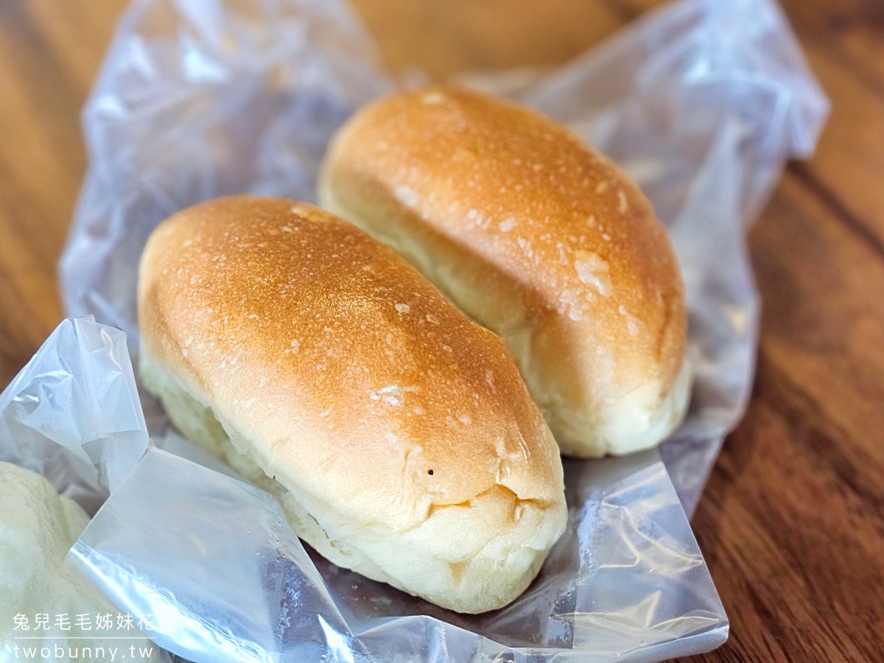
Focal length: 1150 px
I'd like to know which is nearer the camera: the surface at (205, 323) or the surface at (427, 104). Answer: Looks like the surface at (205, 323).
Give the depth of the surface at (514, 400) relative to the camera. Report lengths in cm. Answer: Maybe 25.1 centimeters.
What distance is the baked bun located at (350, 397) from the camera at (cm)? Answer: Close to 24.1 centimeters.
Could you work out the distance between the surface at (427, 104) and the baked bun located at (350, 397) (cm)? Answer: Roughly 10.6 centimeters in a straight line.
